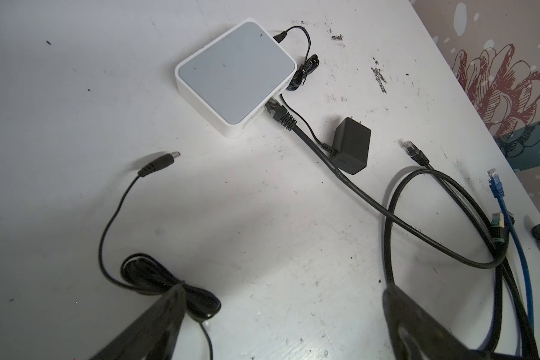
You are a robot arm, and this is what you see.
Question: To wedge a folded napkin into the gap between the black adapter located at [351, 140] and the black plug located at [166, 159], which side of the black plug should it go against, from the camera's view: left or right?
Answer: right

Question: A hand sweeping in sideways from the left side of the frame would come level with which one first, the black plug or the black adapter?
Answer: the black plug

